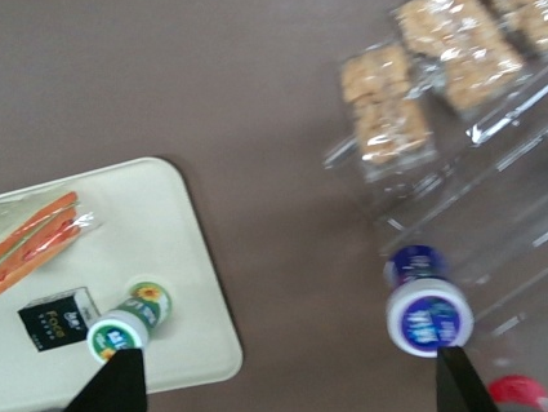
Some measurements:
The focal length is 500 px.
(1) The tray seen at (181, 233): how far in front of the fingers, along the direction the hand points in cm? Leave out the unit.
Solution: 36.9
(2) How far left or right of the fingertips is the tray seen at (181, 233) in cm? Leave out the unit. Positive means left.
Solution: +14.7
